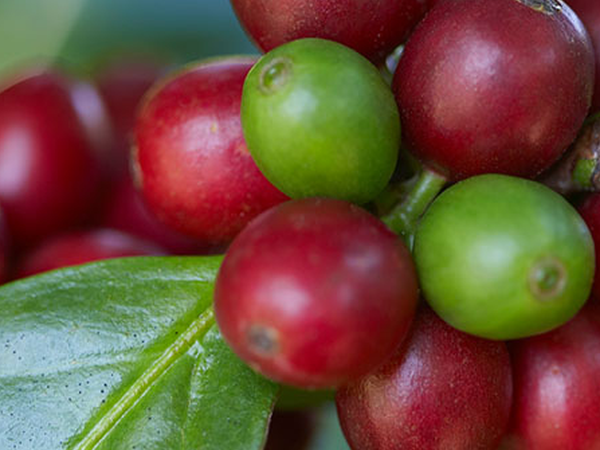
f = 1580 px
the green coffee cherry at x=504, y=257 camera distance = 0.113 m
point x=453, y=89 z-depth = 0.119 m
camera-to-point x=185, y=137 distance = 0.127 m
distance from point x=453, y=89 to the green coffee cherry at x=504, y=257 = 0.014 m
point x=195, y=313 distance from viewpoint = 0.125 m
